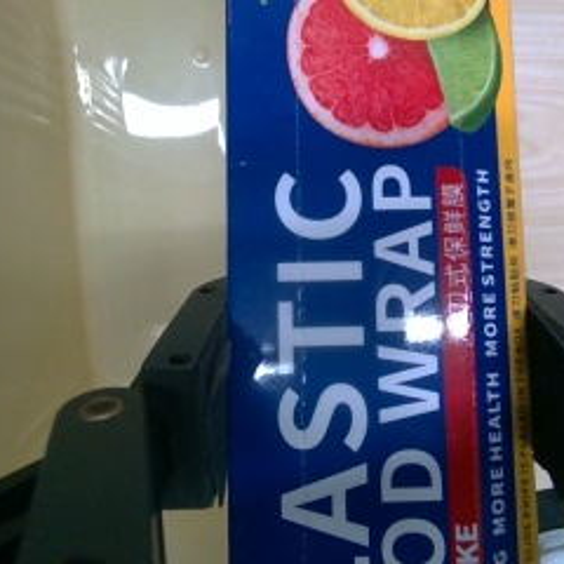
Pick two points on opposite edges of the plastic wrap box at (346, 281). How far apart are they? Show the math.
Actual size ≈ 5.1 cm
Endpoints: (229, 282), (525, 281)
Apparent size = √((525 − 229)² + (282 − 281)²) = 296 px
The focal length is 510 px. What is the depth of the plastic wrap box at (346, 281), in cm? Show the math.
Depth = focal length × actual size ÷ apparent size = 510 × 5.1 ÷ 296 = 8.8 cm
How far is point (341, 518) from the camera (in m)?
0.082
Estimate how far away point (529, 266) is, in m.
0.330
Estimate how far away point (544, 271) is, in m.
0.333
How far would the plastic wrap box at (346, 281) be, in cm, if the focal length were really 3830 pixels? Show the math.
Depth = focal length × actual size ÷ apparent size = 3830 × 5.1 ÷ 296 = 66.0 cm
